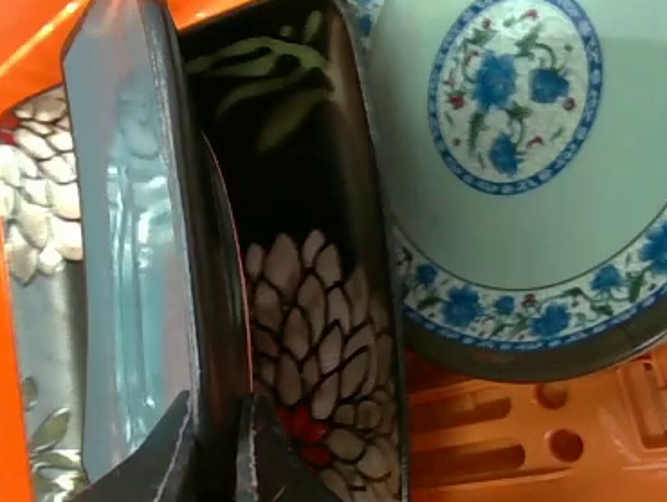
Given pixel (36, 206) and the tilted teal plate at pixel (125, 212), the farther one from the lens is pixel (36, 206).
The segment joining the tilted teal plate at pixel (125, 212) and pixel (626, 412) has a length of 141 millimeters.
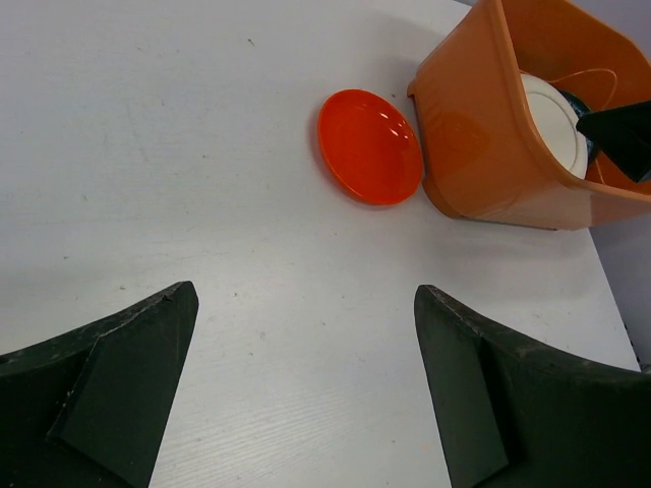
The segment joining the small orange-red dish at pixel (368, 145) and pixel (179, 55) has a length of 231 millimeters.
